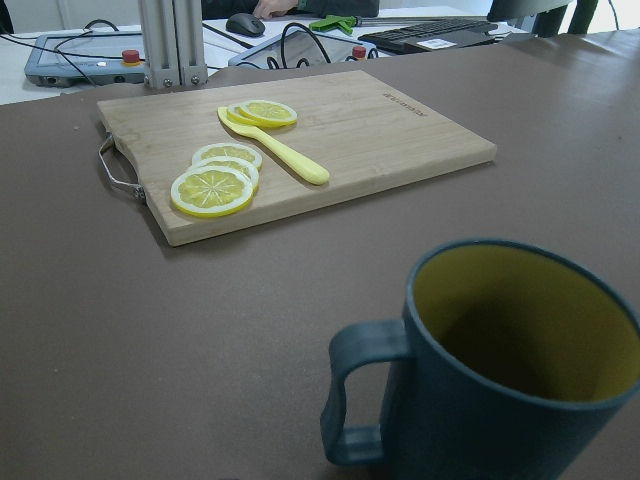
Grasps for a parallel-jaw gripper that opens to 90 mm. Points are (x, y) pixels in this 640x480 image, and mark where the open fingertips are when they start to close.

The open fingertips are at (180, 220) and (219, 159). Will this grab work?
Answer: Yes

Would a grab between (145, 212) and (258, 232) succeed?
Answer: No

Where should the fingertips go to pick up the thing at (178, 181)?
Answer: [[164, 183], [270, 195]]

